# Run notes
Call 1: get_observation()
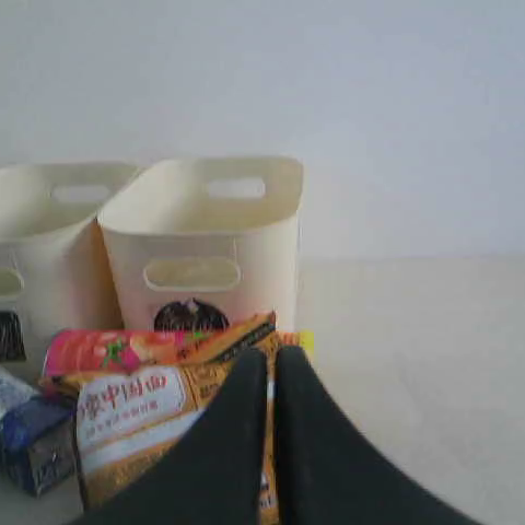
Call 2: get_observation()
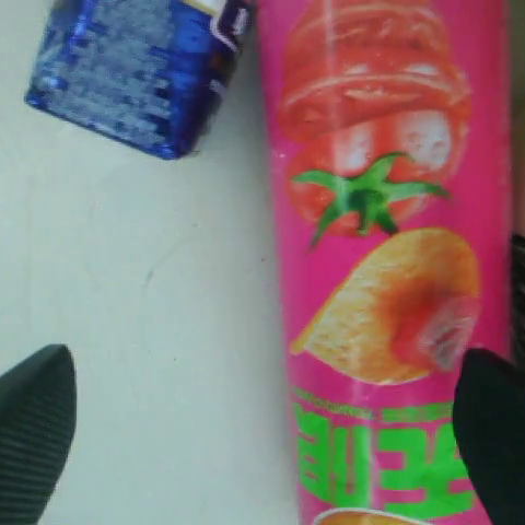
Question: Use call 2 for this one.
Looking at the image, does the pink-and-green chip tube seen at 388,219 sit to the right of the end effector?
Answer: yes

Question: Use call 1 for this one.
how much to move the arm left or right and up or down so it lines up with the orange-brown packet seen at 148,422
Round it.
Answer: left by 3 in and down by 6 in

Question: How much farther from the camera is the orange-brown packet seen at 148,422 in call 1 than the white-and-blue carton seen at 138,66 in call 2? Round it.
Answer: 8 in

